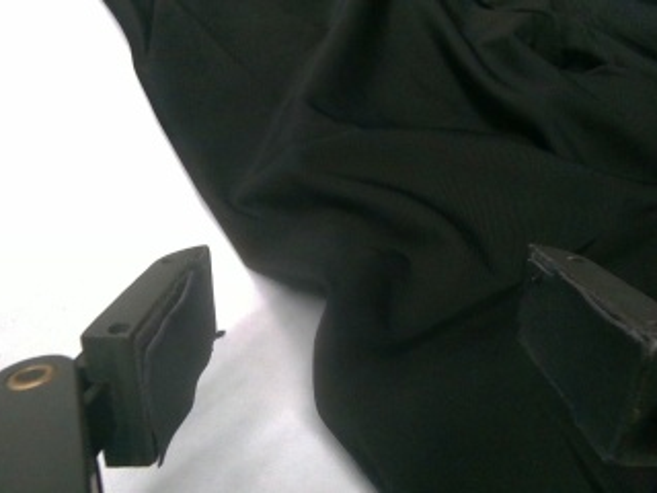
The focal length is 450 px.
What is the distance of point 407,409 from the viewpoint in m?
0.11

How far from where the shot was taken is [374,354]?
0.12 m

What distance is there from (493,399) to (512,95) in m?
0.14

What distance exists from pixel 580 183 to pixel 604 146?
3.6 cm

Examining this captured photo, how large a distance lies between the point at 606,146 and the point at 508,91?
5.1 centimetres

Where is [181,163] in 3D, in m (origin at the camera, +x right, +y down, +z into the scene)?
(-0.051, -0.029, 0.154)

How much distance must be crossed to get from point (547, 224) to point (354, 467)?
115 mm

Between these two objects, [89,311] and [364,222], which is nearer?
[89,311]

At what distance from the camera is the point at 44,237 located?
0.13 meters

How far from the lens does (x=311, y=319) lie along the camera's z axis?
5.45 inches

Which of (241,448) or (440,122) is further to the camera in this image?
(440,122)

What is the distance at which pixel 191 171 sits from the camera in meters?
0.15

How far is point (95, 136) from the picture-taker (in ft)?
0.49

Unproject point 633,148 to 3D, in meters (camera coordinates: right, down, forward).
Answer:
(0.134, -0.043, 0.196)

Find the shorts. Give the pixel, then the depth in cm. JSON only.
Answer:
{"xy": [460, 206], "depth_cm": 16.4}

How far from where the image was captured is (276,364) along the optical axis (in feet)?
0.43

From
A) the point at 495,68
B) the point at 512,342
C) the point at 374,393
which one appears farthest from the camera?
the point at 495,68

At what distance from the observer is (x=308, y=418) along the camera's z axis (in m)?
0.13
